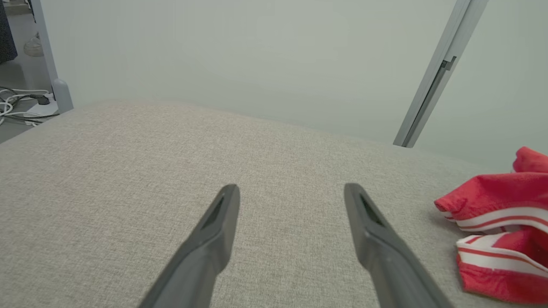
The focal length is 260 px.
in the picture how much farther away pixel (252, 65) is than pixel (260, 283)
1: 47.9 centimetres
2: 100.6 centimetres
1: 47.9 centimetres
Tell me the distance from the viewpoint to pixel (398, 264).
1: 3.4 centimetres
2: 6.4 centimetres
2: 6.4 centimetres
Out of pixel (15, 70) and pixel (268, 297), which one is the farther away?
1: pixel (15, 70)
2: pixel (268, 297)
1: pixel (15, 70)
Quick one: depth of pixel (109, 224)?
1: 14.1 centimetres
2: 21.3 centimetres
2: 21.3 centimetres
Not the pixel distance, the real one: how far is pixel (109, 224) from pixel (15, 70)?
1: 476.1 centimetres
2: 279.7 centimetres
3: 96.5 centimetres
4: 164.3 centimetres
4: 164.3 centimetres
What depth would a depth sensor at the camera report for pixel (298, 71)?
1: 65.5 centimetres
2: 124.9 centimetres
1: 65.5 centimetres
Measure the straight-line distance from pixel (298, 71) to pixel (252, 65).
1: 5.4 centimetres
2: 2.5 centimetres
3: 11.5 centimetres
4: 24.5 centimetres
3: 11.5 centimetres
